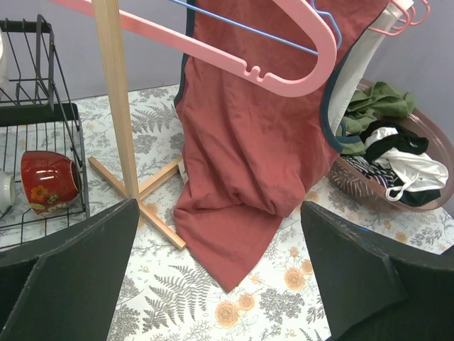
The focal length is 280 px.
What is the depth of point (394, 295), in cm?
6.9
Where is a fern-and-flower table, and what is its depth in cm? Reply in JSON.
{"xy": [284, 298], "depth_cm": 50.2}
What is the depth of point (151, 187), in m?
0.56
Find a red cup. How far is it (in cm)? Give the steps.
Position in the image: (48, 181)
Opposite edges: (43, 151), (58, 208)
Apparent size = sqrt((58 - 43)^2 + (208 - 151)^2) = 59 px
Real size: about 9.9 cm
Distance from the camera = focal length * real size / apparent size = 280 * 9.9 / 59 = 47.0 cm
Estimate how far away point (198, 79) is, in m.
0.50
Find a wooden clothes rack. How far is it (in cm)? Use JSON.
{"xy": [117, 106], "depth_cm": 33.9}
